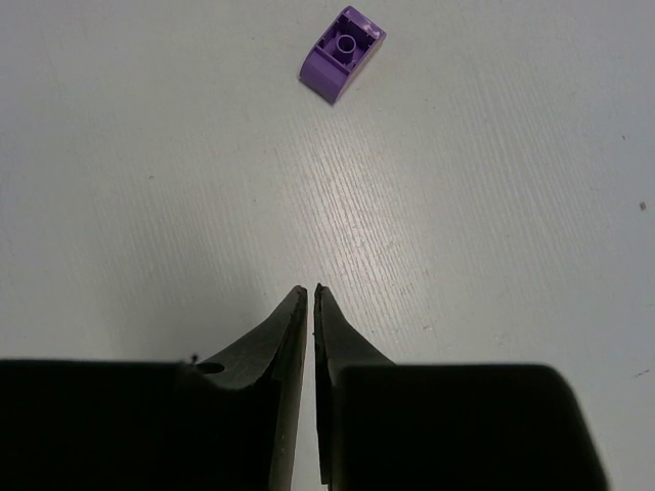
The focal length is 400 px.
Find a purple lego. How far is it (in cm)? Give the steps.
Pixel: (335, 60)
Edge pixels: (312, 88), (367, 20)
Size in pixels = √((367 - 312)² + (88 - 20)²) = 87 px
True size ≈ 5.9 cm
Depth = focal length × true size / size in pixels = 400 × 5.9 / 87 = 27.1 cm
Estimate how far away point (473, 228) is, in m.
0.294
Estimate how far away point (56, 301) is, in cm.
26.3
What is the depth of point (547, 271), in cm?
29.7
